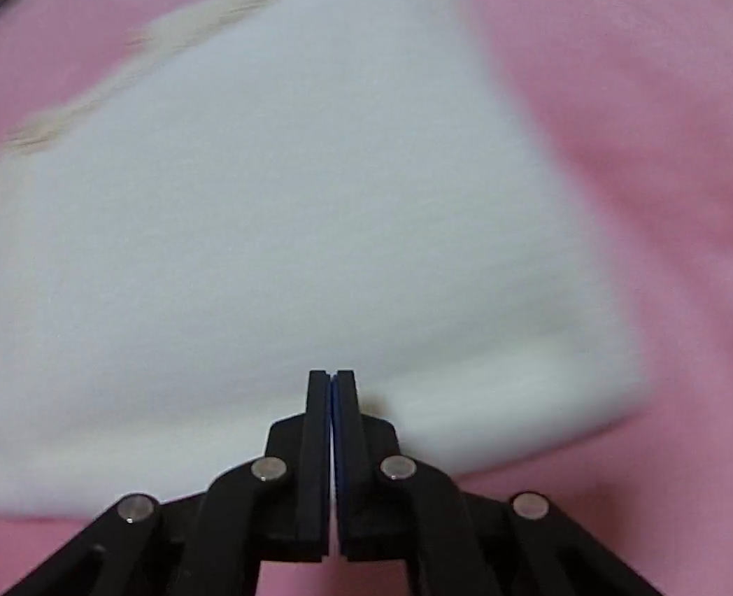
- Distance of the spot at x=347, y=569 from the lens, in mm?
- The depth is 117 millimeters.
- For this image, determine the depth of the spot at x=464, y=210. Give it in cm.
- Depth: 13.5 centimeters.
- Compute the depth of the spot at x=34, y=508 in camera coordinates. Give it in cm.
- About 15.2 centimeters from the camera.
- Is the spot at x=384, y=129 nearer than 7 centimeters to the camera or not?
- no
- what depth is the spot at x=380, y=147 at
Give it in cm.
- 14.9 centimeters or so.
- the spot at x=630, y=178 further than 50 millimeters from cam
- yes
